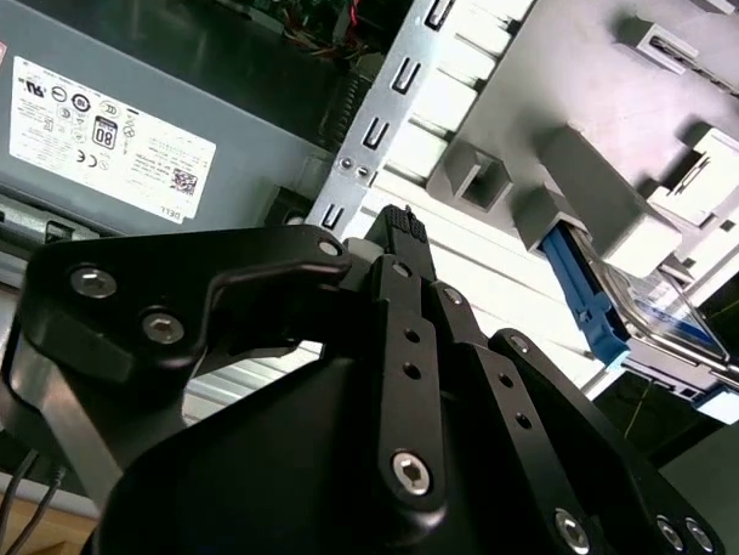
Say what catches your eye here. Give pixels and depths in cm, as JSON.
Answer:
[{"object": "grey fixture", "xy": [590, 200], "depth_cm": 26.3}, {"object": "disk", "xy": [586, 305], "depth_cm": 27.3}]

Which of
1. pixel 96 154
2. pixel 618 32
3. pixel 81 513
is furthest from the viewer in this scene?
pixel 81 513

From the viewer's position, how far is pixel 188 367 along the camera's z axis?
7.0cm

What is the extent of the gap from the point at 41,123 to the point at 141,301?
0.532 feet

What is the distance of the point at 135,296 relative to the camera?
0.074 m

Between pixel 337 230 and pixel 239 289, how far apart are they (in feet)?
0.340

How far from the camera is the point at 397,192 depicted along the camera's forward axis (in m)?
0.370

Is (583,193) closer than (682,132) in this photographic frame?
Yes

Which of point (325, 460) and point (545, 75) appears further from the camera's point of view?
point (545, 75)

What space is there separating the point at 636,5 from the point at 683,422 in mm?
1846

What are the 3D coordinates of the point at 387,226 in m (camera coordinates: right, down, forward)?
(0.006, -0.016, 0.152)

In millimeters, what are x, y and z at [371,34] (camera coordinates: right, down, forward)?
(1, -85, 166)

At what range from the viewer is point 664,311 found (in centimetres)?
28.6

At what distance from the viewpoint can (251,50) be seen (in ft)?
0.802

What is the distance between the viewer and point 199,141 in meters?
0.190

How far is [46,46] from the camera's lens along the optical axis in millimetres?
172

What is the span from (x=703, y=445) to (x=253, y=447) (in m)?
2.137

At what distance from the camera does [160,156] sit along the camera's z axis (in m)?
0.194
